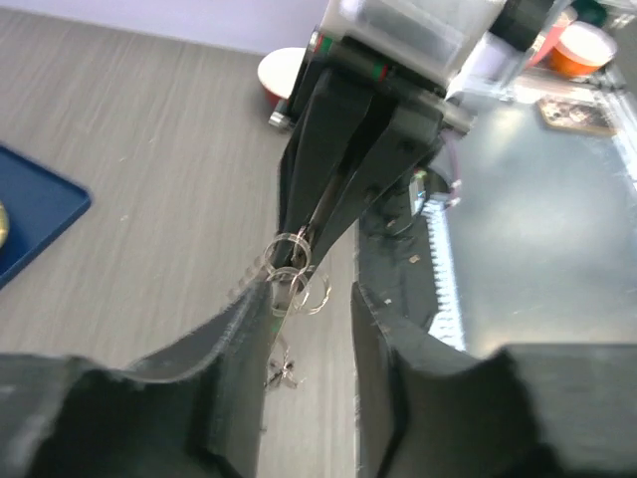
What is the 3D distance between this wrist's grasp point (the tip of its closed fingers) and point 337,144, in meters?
0.07

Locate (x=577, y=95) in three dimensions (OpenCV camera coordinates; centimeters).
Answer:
(52.2, -29.5, 78.0)

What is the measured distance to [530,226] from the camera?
57.6 cm

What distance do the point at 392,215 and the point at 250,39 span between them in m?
0.42

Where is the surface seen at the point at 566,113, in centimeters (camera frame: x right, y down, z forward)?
(46.9, -24.3, 73.3)

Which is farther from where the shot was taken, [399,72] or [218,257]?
[218,257]

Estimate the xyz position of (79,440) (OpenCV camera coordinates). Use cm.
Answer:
(-2.1, 1.8, 3.4)

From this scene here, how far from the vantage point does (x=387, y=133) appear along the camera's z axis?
0.16 m

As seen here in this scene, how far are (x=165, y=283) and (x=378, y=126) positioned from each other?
1.134 feet

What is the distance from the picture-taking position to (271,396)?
15.60 inches

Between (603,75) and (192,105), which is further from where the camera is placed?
(603,75)

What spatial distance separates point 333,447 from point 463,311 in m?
0.23

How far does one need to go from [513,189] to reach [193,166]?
48.2cm

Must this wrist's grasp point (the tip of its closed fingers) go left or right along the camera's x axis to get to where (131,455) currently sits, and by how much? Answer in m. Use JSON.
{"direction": "left", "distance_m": 0.018}

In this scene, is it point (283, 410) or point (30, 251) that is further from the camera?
point (30, 251)

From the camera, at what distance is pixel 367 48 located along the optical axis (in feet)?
0.50

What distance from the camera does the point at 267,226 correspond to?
0.50 meters

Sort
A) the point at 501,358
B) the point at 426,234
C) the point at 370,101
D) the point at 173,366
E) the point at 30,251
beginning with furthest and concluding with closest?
the point at 426,234
the point at 30,251
the point at 370,101
the point at 173,366
the point at 501,358

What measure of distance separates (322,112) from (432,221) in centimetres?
42.0

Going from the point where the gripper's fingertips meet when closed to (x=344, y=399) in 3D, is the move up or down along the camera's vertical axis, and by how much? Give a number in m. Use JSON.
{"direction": "down", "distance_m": 0.147}

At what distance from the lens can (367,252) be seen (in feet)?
1.66

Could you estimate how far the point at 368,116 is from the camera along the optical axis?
17.3 cm

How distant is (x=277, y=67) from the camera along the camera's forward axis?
59.4cm

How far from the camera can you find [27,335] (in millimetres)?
386

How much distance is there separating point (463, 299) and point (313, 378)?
217mm

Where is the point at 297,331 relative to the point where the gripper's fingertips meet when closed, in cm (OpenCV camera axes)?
(-2.2, 8.2, 28.8)

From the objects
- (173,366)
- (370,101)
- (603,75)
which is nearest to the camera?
(173,366)
